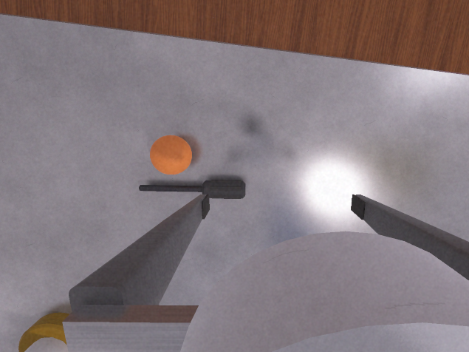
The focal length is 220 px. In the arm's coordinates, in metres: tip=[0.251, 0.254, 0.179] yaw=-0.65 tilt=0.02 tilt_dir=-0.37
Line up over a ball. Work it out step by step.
Ball: pixel (170, 154)
Spot straight below the gripper: (268, 170)
Offset right in the picture ~ -0.099 m
Offset up in the picture ~ 0.025 m
Picture right, in the arm's axes = (cos(yaw), sin(yaw)) = (cos(-0.65), sin(-0.65)) = (0.796, -0.605)
Picture up, in the arm's axes = (-sin(yaw), cos(yaw)) = (0.605, 0.796)
Move = offset right * picture right + offset up * picture up = -0.099 * (0.796, -0.605) + 0.025 * (0.605, 0.796) = (-0.064, 0.080) m
Goal = tip + move = (0.251, 0.254) + (-0.064, 0.080) = (0.187, 0.334) m
Distance to move = sqrt((-0.064)**2 + 0.080**2) = 0.102 m
Lined up before moving (within 0.02 m)? 0.102 >= 0.02, so no
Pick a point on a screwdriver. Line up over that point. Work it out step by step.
Screwdriver: pixel (207, 187)
Spot straight below the gripper: (268, 170)
Offset right in the picture ~ -0.069 m
Offset up in the picture ~ -0.015 m
Picture right, in the arm's axes = (cos(yaw), sin(yaw)) = (cos(-0.65), sin(-0.65)) = (0.796, -0.605)
Picture up, in the arm's axes = (-sin(yaw), cos(yaw)) = (0.605, 0.796)
Move = offset right * picture right + offset up * picture up = -0.069 * (0.796, -0.605) + (-0.015) * (0.605, 0.796) = (-0.064, 0.030) m
Goal = tip + move = (0.251, 0.254) + (-0.064, 0.030) = (0.187, 0.284) m
Distance to move = sqrt((-0.064)**2 + 0.030**2) = 0.071 m
Lined up before moving (within 0.02 m)? 0.071 >= 0.02, so no
